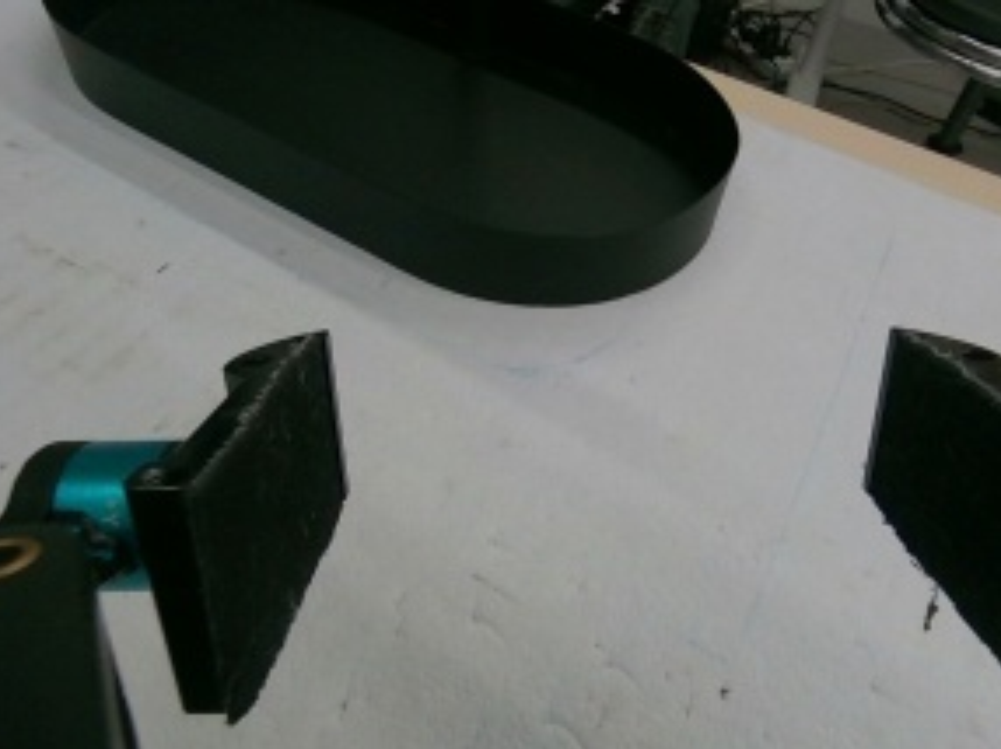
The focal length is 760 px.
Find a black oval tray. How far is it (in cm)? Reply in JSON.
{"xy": [488, 134], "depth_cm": 31.8}
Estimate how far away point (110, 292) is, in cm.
23.6
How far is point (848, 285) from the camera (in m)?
0.280
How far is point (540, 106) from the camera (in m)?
0.337
